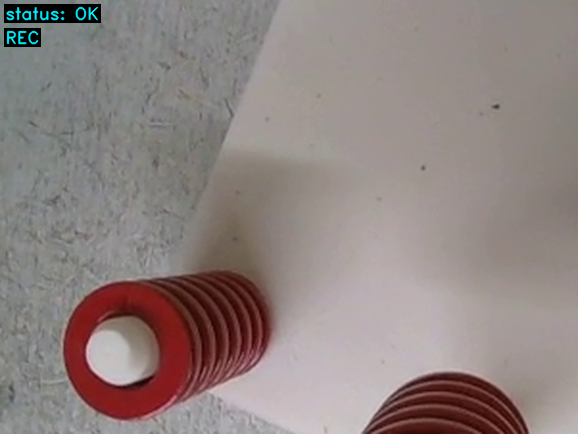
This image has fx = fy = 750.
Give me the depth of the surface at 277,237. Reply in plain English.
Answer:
About 0.207 m.
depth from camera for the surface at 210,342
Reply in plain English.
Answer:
I'd say 0.166 m.
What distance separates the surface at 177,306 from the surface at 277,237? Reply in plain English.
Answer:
I get 0.052 m.
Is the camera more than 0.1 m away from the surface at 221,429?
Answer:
Yes.
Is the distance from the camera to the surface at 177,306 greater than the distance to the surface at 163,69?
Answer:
No.
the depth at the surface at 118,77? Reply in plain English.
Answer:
I'd say 0.237 m.
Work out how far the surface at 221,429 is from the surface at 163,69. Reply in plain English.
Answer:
I'd say 0.108 m.
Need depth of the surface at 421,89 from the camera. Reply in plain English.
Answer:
It's roughly 0.196 m from the lens.
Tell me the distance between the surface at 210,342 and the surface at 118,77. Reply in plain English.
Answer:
Best guess: 0.105 m.
